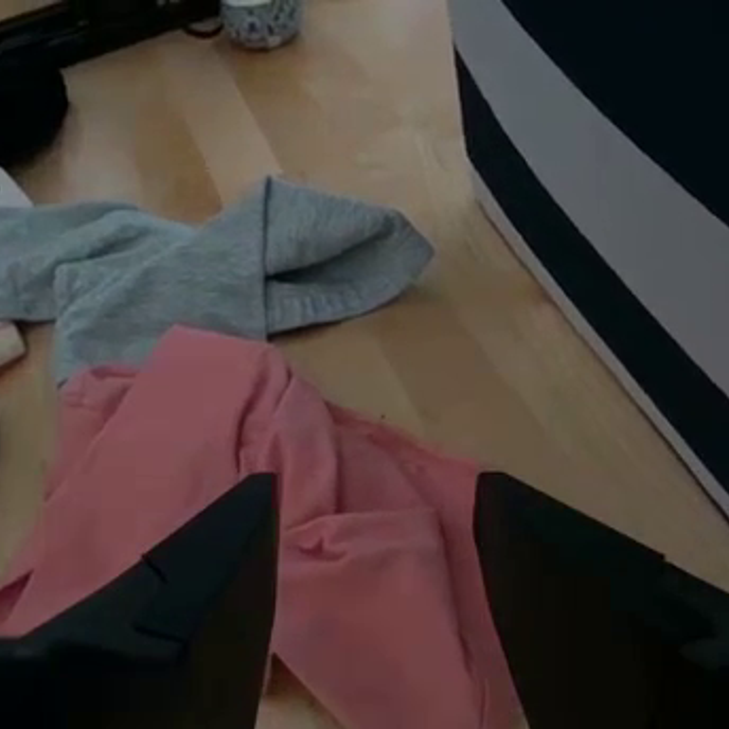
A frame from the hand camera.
Compared with the fingertips, the salmon-pink garment located at x=306, y=488 sits off to the side by 0.013 metres to the left.
Judging by eye, the salmon-pink garment located at x=306, y=488 is 0.265 metres from the camera.
